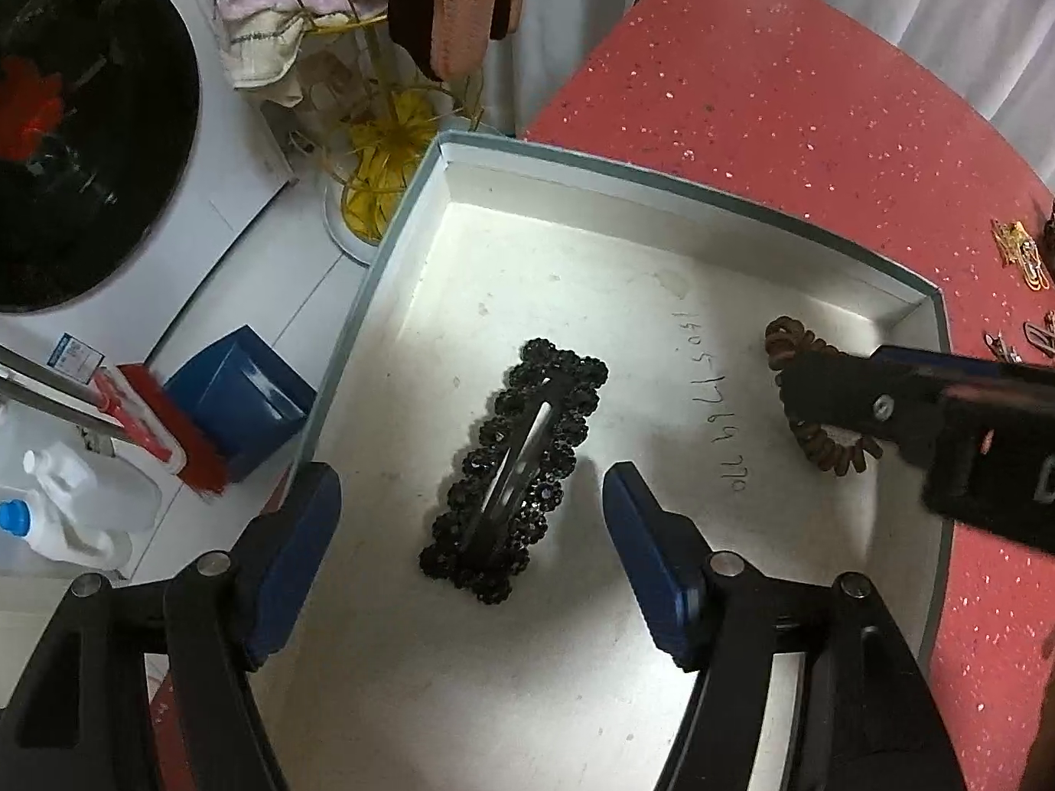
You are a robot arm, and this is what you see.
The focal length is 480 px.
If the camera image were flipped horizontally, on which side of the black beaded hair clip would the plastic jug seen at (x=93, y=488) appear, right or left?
Right
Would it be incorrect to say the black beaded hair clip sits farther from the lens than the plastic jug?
Yes
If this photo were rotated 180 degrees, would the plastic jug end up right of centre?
Yes
